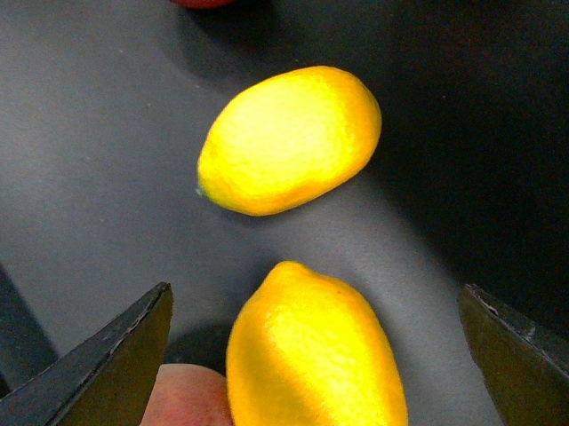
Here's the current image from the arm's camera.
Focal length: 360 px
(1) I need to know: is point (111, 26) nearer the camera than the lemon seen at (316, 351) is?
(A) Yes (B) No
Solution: B
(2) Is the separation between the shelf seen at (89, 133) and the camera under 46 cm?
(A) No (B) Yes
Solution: B
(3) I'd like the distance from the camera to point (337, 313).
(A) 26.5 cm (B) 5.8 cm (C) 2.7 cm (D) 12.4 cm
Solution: D
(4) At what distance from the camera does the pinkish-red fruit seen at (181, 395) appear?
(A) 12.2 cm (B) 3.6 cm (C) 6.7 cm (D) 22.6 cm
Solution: A
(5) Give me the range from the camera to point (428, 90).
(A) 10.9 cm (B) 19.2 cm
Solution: B
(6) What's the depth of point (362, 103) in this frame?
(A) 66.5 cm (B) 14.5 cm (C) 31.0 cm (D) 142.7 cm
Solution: B
